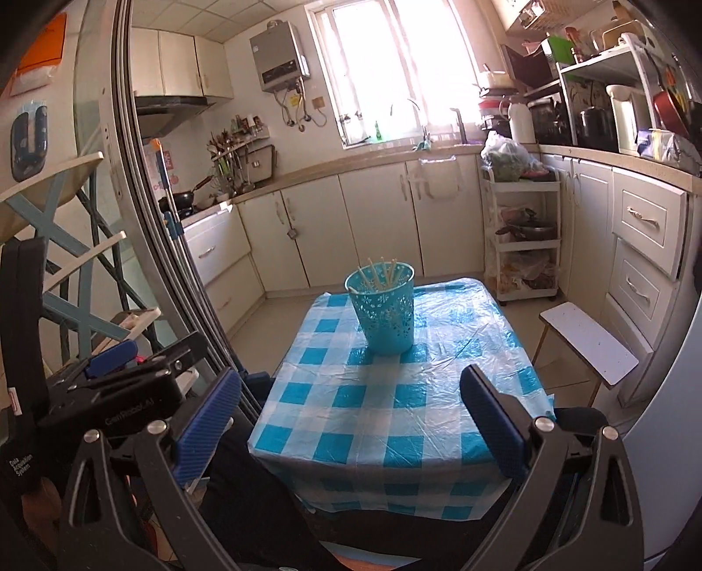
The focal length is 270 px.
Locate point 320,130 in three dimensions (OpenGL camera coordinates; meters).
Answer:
(-0.225, 1.189, -1.696)

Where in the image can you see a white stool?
(588,343)

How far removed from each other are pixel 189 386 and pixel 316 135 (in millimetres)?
1844

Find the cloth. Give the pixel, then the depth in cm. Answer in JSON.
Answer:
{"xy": [395, 422], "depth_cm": 39.3}

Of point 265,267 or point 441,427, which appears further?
point 265,267

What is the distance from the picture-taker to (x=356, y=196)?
1.394 meters

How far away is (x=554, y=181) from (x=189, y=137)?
2506mm

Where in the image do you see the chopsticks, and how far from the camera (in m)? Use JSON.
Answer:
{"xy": [385, 274], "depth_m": 0.557}

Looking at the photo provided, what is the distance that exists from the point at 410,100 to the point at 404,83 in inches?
9.70

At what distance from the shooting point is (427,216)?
4.436 feet

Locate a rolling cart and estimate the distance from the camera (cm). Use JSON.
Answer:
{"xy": [528, 246], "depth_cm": 103.5}

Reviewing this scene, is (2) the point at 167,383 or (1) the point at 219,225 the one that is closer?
(2) the point at 167,383

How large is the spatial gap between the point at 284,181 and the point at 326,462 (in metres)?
1.458

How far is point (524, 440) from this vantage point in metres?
0.066

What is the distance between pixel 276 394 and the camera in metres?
0.502

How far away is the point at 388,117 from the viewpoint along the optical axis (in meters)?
1.602

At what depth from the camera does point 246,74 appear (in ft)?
4.885

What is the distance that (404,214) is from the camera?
138.1cm

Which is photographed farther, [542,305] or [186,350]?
[542,305]

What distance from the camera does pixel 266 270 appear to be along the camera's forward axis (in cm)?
177.3

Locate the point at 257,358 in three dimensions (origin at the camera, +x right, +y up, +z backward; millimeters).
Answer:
(-503, -341, -1347)
